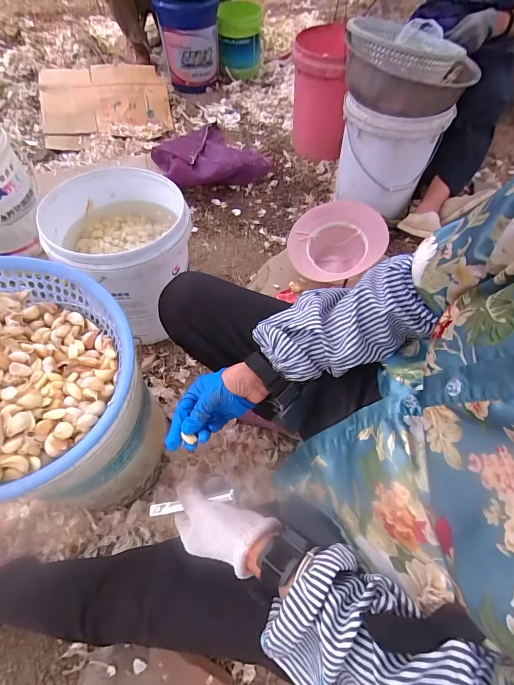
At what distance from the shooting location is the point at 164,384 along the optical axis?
89.2cm

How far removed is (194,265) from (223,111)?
3.435 feet

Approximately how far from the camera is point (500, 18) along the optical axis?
114.9 centimetres

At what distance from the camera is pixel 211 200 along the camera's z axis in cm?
133.7

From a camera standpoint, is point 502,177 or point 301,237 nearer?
point 301,237

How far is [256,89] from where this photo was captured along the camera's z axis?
188.3cm

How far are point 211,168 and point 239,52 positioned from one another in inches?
45.07

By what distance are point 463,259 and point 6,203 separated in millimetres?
1196

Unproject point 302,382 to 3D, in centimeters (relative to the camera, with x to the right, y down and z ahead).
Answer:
(5.9, 5.2, 44.5)

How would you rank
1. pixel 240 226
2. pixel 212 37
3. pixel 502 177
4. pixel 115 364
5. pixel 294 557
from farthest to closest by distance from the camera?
1. pixel 212 37
2. pixel 502 177
3. pixel 240 226
4. pixel 115 364
5. pixel 294 557

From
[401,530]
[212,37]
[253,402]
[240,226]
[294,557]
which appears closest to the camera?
[401,530]

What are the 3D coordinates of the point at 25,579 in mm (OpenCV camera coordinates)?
(-386, 395, 574)

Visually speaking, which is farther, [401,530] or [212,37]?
[212,37]

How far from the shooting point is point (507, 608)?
189 mm

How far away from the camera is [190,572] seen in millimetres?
471

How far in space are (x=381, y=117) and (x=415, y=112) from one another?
0.090m

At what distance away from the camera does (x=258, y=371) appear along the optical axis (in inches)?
17.08

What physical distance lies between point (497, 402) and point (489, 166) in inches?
67.28

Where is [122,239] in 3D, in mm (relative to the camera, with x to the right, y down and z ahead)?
(-328, -251, 840)

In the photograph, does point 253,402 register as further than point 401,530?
Yes

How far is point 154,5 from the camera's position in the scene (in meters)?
1.689

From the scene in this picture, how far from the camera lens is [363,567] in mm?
340

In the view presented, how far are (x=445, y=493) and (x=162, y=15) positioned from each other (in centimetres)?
236.8
